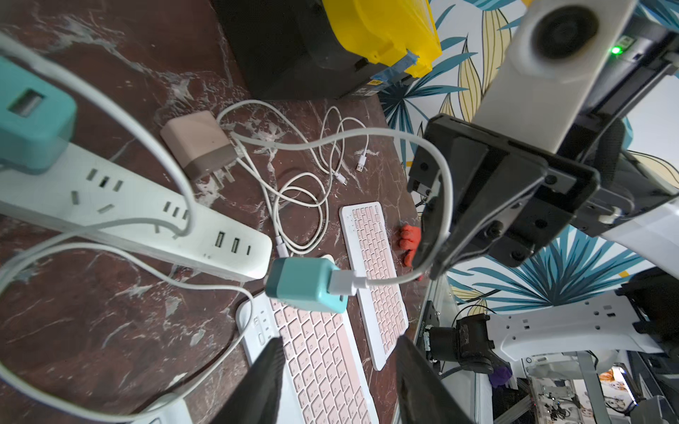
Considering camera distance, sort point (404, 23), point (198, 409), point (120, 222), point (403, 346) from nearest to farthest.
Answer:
point (403, 346) → point (120, 222) → point (198, 409) → point (404, 23)

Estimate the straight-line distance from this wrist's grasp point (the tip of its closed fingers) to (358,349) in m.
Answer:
0.291

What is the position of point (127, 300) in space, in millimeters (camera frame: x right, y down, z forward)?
(-142, 57, 160)

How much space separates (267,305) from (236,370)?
0.055 m

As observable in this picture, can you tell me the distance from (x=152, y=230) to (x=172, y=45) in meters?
0.172

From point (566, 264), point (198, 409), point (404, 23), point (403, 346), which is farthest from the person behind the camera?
point (566, 264)

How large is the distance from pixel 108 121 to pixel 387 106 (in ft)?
2.161

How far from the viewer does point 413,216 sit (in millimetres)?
676

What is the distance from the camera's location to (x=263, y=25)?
0.235m

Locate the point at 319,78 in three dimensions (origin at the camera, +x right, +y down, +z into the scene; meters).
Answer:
(-0.023, -0.151, 0.289)

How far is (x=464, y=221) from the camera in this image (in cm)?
11.9

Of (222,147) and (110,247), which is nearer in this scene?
(110,247)

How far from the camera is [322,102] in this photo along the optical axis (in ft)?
1.354

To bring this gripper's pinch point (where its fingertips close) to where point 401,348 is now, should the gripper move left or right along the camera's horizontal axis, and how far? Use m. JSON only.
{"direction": "right", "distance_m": 0.023}

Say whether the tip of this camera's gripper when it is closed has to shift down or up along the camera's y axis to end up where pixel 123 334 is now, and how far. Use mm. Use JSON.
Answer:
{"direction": "down", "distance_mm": 25}

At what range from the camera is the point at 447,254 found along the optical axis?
4.51 inches

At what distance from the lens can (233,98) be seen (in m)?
0.264

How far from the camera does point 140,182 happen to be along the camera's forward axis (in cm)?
15.9

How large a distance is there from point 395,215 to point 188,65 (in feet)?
1.524

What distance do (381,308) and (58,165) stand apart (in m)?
0.411

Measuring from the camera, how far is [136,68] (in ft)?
0.634

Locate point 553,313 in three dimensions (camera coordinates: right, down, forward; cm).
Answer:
(34.1, 15.2, 37.6)

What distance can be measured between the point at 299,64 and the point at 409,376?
0.816 feet

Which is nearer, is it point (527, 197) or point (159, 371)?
point (527, 197)

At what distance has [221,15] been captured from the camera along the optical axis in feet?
0.863

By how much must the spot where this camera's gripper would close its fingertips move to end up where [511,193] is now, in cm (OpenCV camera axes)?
(9.0, -5.9, 2.8)
